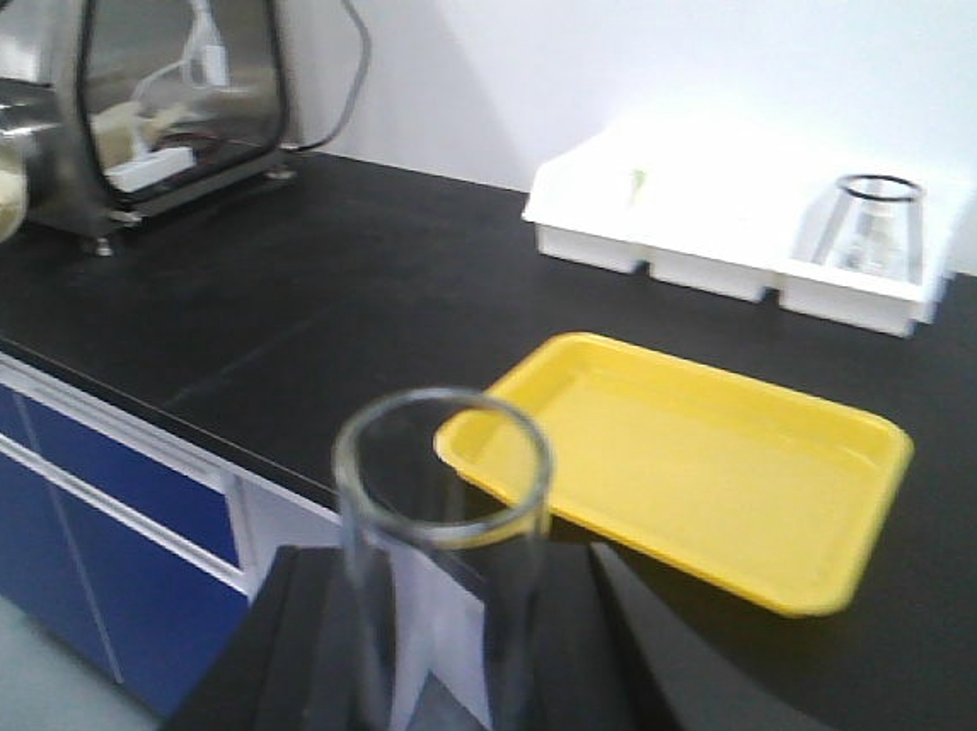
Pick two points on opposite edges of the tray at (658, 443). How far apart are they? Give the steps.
True span ≈ 33.8 cm
Edges: (502, 378), (876, 534)
Apparent span = √((876 - 502)² + (534 - 378)²) = 405 px
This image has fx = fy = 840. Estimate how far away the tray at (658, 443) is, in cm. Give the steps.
Distance from the camera = focal length × true span / apparent span = 840 × 33.8 / 405 = 70.1 cm
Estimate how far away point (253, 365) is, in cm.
89.6
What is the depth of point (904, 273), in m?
0.956
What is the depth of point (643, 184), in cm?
109.1
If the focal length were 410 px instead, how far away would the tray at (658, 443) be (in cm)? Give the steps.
Distance from the camera = focal length × true span / apparent span = 410 × 33.8 / 405 = 34.2 cm
